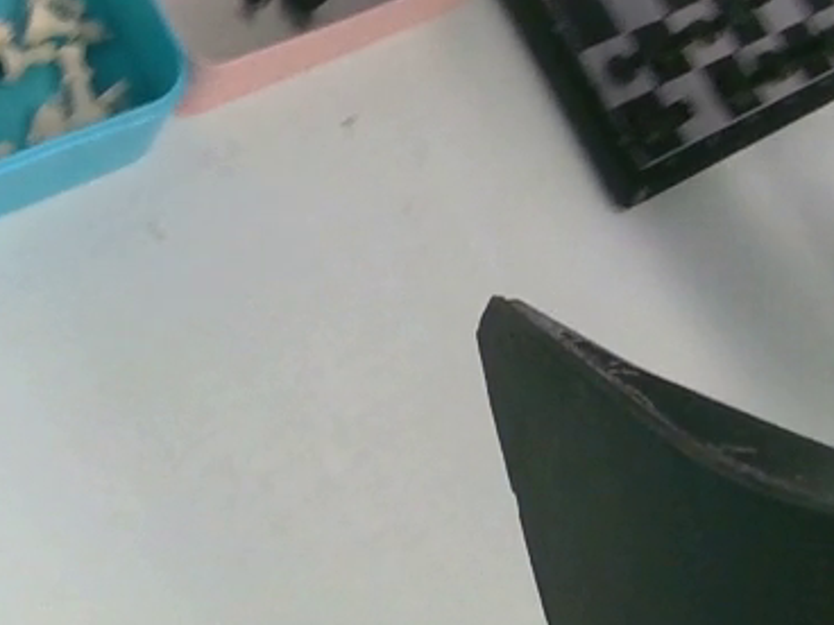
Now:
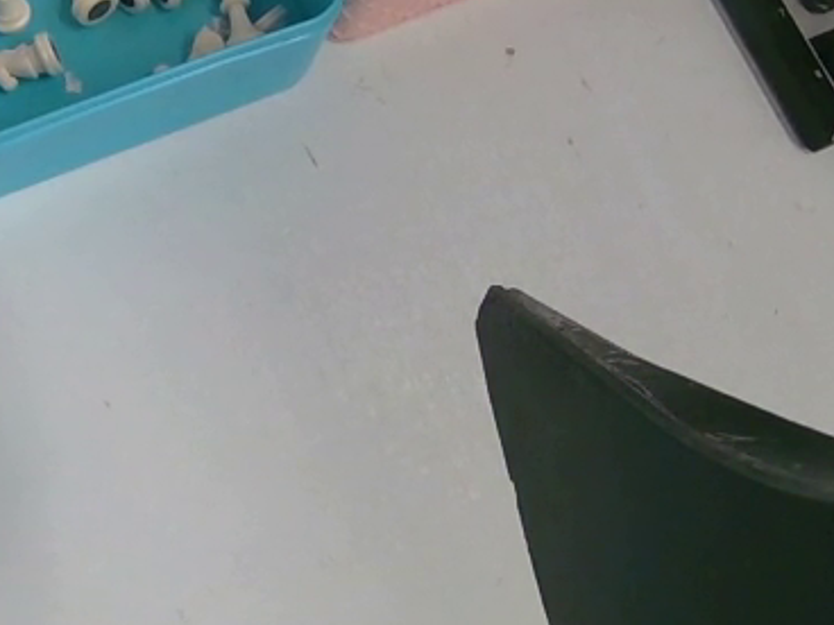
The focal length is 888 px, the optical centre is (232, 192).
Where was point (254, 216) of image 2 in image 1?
[101, 295]
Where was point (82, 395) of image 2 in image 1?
out of view
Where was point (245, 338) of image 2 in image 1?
[94, 423]
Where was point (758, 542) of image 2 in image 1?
on the gripper
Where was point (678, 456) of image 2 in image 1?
on the gripper
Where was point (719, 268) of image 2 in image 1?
hidden
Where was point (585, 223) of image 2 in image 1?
[422, 288]
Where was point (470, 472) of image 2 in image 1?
[320, 542]
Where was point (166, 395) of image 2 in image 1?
[12, 488]
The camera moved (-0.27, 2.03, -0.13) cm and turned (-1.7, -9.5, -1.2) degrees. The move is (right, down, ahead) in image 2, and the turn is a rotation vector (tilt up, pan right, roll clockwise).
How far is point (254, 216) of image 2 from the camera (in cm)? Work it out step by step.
Match in image 1: (101, 295)
Lens distortion: small
Without the rotation = (101, 295) rotated by (1.7, 9.5, 1.2) degrees = (248, 266)
Parallax in y = 266 - 216 = 50 px
Pixels from centre = 266 - 192 = 74 px
Depth = (focal length · move down - pixels from centre · move ahead) / parallax = (888 · 2.03 - 74 · (-0.13)) / 50 = (1802.64 - (-9.62)) / 50 = 1812.26 / 50 = 36.2 cm
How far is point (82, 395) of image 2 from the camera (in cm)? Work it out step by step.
Match in image 1: out of view, so can't triangulate
Estimated depth ≈ 32.7 cm
